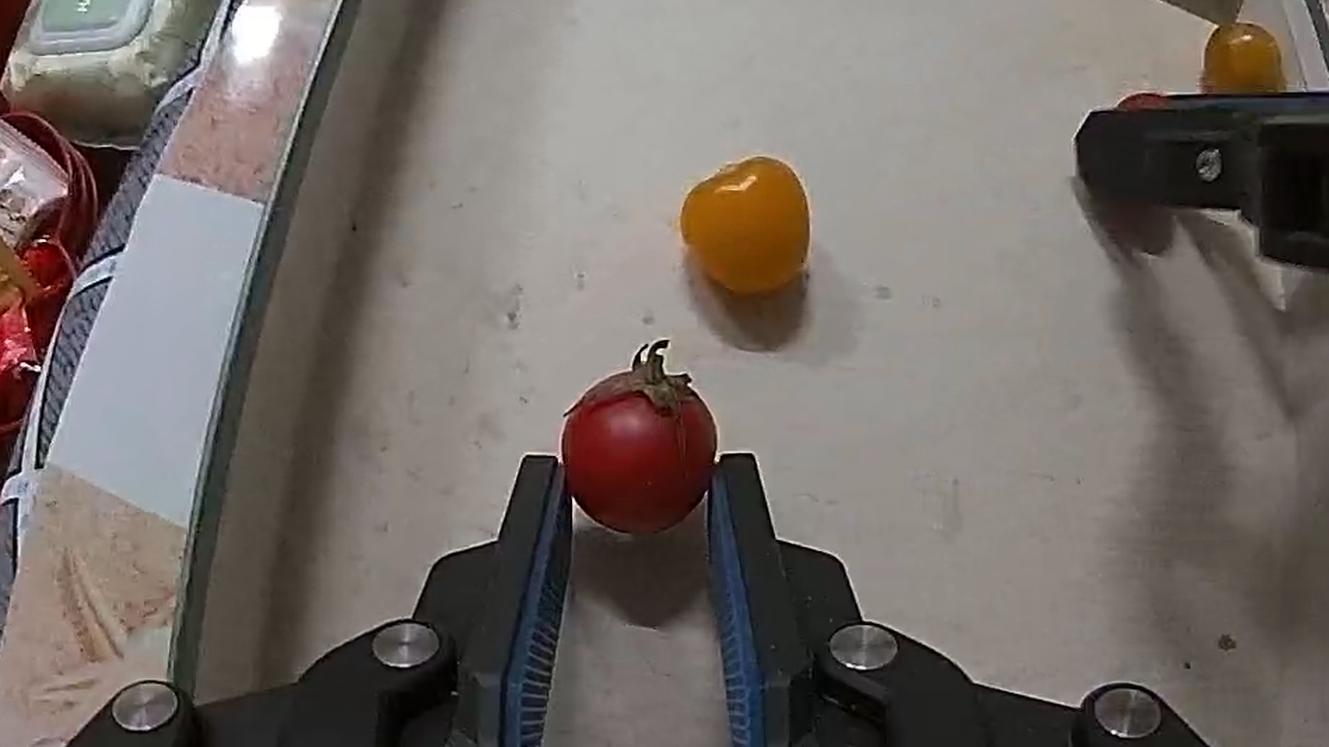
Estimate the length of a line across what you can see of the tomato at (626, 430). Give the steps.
Actual size ~ 2.2 cm
Opposite edges: (597, 383), (682, 518)
Size in the image = sqrt((682 - 597)**2 + (518 - 383)**2) = 160 px
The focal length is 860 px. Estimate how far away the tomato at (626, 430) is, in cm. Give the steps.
Depth = focal length * actual size / size in the image = 860 * 2.2 / 160 = 11.8 cm
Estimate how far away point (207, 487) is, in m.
0.101
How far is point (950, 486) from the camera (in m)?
0.140
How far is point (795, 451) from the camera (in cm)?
14.0
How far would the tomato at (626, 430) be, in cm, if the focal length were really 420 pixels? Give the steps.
Depth = focal length * actual size / size in the image = 420 * 2.2 / 160 = 5.8 cm
